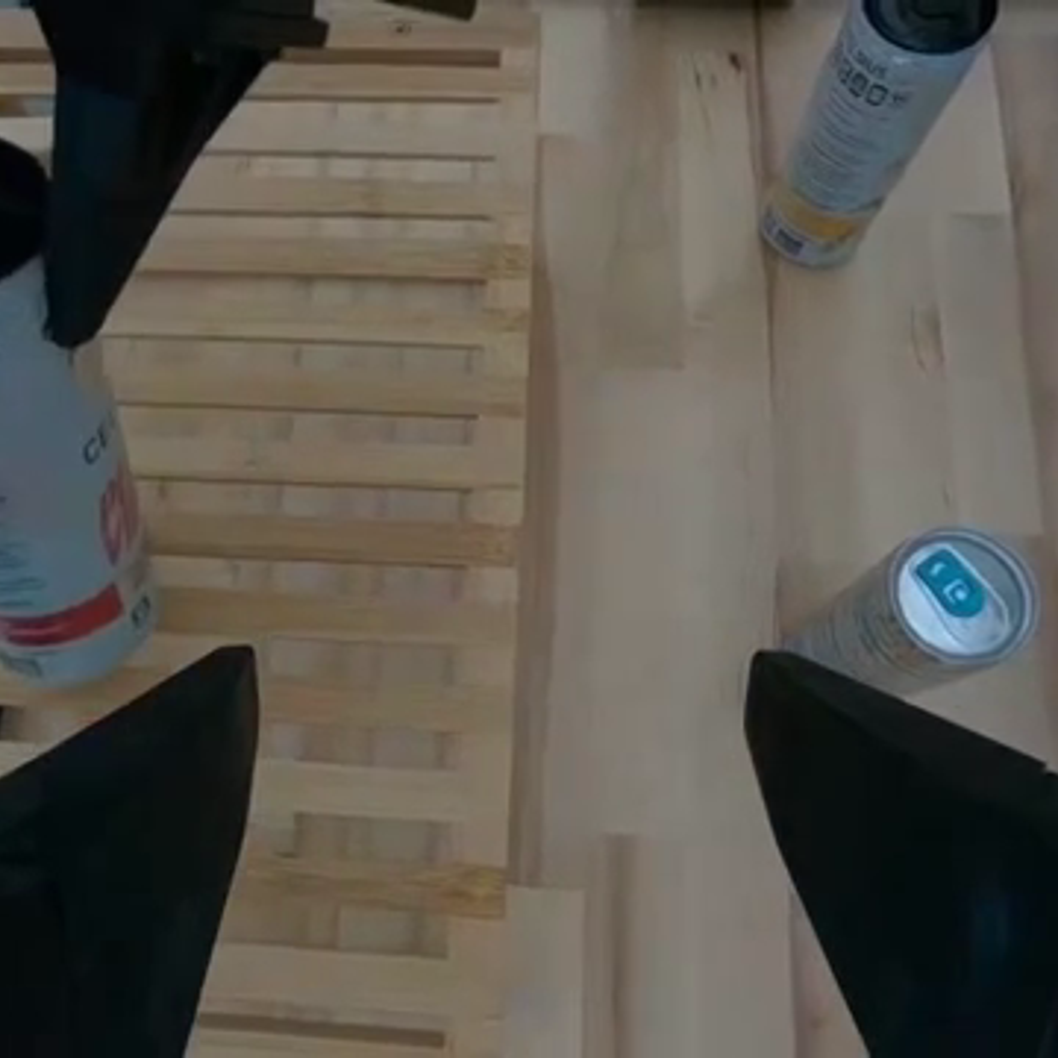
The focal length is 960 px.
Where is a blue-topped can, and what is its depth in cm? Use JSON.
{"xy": [936, 615], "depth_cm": 33.6}
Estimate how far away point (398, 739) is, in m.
0.30
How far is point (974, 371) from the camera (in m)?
0.51
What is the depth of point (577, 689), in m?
0.47
